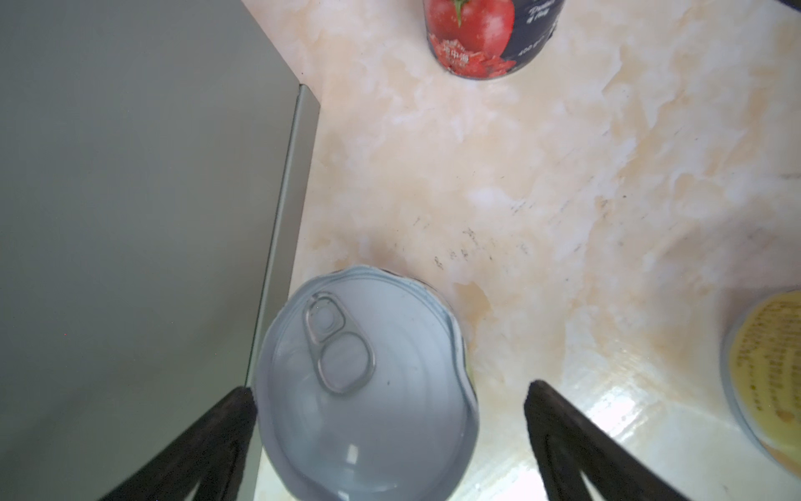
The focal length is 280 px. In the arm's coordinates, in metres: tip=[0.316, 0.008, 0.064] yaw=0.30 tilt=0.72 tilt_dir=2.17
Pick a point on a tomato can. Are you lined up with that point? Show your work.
Tomato can: pixel (485, 34)
Going straight down, the gripper lands at: (413, 363)
Error right in the image ≈ 0.045 m
Error up in the image ≈ 0.146 m
Image right, in the arm's axes = (cos(yaw), sin(yaw)) = (cos(0.30), sin(0.30)) = (0.955, 0.296)
Image up, in the arm's axes = (-sin(yaw), cos(yaw)) = (-0.296, 0.955)
Move = error right × image right + error up × image up = 0.045 × (0.955, 0.296) + 0.146 × (-0.296, 0.955) = (0.000, 0.153) m
Target = tip + move = (0.316, 0.008) + (0.000, 0.153) = (0.316, 0.161) m
Length of the move = √(0.000² + 0.153²) = 0.153 m
Lined up (within 0.02 m)? 0.153 ≥ 0.02, so no
